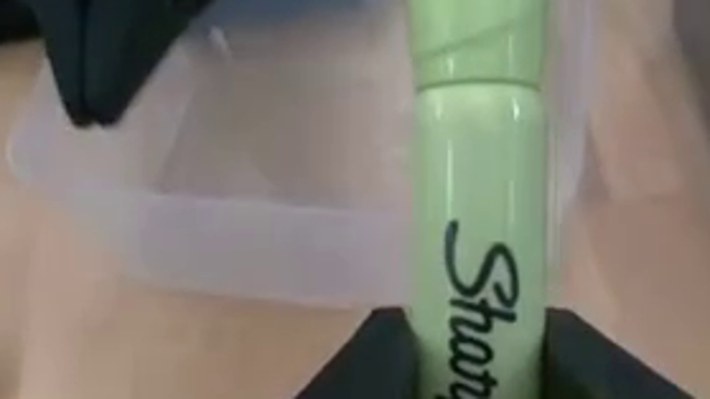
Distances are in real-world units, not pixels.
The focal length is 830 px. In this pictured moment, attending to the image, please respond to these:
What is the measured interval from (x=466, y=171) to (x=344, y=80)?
1.015 feet

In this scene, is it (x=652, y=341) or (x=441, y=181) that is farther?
(x=652, y=341)

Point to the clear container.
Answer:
(265, 156)

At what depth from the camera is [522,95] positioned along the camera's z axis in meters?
0.095

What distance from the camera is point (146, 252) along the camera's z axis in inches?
12.23

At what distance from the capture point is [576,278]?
1.052ft

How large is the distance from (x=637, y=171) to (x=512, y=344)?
10.77 inches

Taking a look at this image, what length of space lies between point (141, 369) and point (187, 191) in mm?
84

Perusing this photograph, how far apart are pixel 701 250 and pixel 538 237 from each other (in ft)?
0.830

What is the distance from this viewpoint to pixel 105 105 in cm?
17.5

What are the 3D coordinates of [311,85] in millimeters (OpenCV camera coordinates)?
(-20, -55, 399)

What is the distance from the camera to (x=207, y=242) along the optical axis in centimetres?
29.0

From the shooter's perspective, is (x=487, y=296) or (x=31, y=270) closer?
(x=487, y=296)

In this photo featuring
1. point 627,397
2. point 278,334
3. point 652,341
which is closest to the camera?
point 627,397

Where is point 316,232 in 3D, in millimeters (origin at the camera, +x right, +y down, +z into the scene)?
(-12, 11, 265)

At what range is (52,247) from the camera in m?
0.366

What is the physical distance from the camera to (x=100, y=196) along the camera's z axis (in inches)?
10.75

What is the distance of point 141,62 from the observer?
0.605 feet
